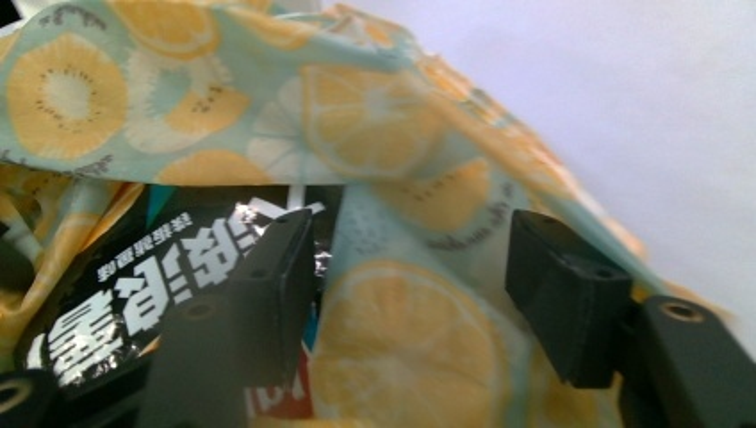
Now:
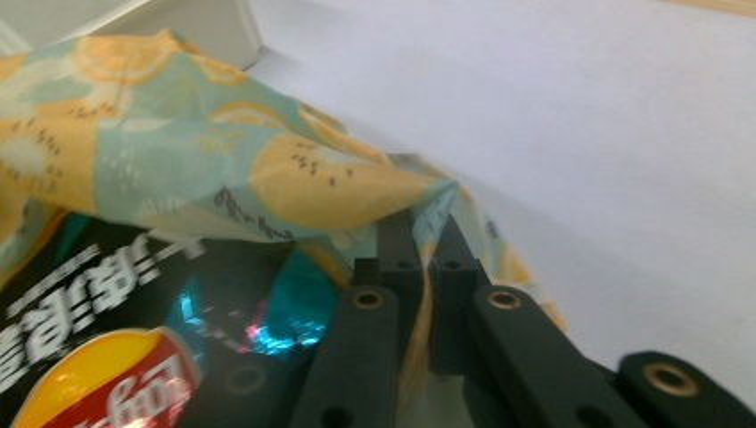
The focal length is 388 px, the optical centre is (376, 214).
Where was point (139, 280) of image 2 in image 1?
[242, 256]
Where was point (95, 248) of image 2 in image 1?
[187, 218]
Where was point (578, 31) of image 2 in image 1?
[669, 31]
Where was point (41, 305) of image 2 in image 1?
[135, 272]
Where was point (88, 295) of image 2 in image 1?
[184, 268]
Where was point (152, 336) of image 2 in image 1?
hidden
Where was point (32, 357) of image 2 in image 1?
[131, 327]
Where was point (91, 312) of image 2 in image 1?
[190, 287]
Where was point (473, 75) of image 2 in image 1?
[553, 69]
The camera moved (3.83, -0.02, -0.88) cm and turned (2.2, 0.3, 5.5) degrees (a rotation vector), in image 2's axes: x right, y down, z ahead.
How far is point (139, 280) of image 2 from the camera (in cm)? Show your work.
Match in image 1: (242, 256)
Lens distortion: small
With the camera's turn undone = (242, 256) rotated by (-2.2, -0.3, -5.5) degrees = (244, 284)
Parallax in x = 244 - 139 = 105 px
Pixels from centre = 244 - 376 = -132 px
Depth = (focal length * move right - pixels from centre * move ahead) / parallax = (388 * 3.83 - (-132) * (-0.88)) / 105 = (1486.04 - 116.16) / 105 = 1369.88 / 105 = 13.0 cm
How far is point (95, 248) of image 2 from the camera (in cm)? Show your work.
Match in image 1: (187, 218)
Lens distortion: small
With the camera's turn undone = (187, 218) rotated by (-2.2, -0.3, -5.5) degrees = (186, 251)
Parallax in x = 186 - 95 = 91 px
Pixels from centre = 186 - 376 = -190 px
Depth = (focal length * move right - pixels from centre * move ahead) / parallax = (388 * 3.83 - (-190) * (-0.88)) / 91 = (1486.04 - 167.2) / 91 = 1318.84 / 91 = 14.5 cm
